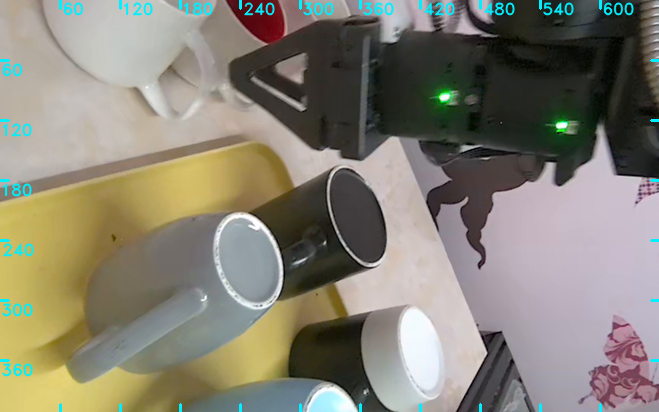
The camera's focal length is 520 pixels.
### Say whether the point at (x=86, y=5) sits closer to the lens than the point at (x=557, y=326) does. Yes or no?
Yes

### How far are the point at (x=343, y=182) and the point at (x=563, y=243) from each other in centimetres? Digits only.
49.0

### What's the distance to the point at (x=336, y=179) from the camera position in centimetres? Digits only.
40.4

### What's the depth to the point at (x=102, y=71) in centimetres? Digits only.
36.7

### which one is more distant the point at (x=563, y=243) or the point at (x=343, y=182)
point at (x=563, y=243)

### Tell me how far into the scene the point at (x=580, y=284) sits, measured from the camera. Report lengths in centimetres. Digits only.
76.5

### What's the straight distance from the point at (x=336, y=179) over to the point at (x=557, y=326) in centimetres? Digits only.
54.5

